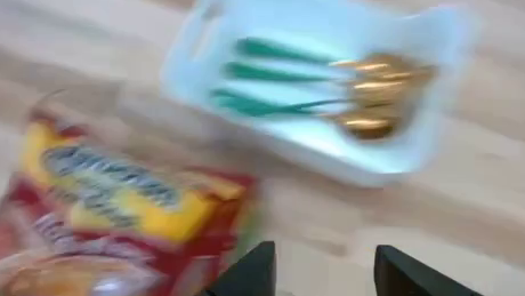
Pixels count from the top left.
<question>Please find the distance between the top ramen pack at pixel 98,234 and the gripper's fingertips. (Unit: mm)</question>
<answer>Estimated at 149 mm.</answer>
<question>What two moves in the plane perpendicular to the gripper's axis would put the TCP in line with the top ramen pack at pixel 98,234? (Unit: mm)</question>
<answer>The gripper should go 117 mm left and 35 mm down.</answer>
